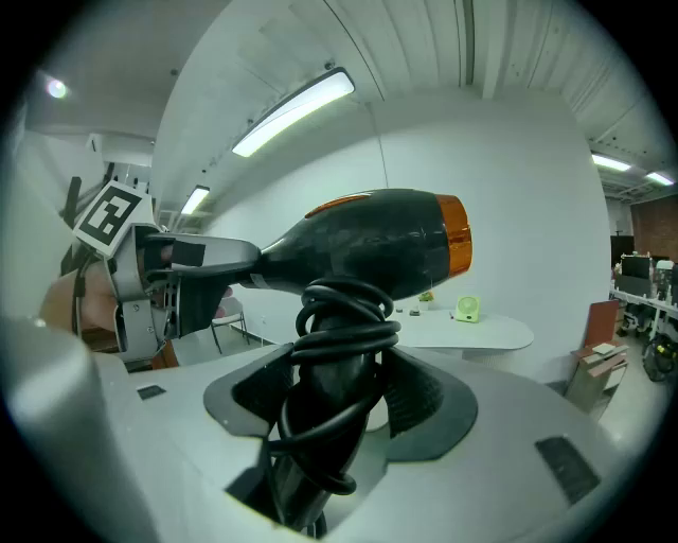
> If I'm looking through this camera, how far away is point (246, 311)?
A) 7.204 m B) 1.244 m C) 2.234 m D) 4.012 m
C) 2.234 m
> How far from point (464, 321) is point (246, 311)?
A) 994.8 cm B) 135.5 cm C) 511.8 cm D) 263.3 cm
D) 263.3 cm
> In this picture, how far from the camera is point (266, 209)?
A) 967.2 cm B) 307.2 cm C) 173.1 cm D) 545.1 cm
C) 173.1 cm
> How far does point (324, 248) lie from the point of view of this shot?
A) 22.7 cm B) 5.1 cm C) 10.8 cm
C) 10.8 cm
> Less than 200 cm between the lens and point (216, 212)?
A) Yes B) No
B) No
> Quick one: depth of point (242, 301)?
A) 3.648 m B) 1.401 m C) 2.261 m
C) 2.261 m
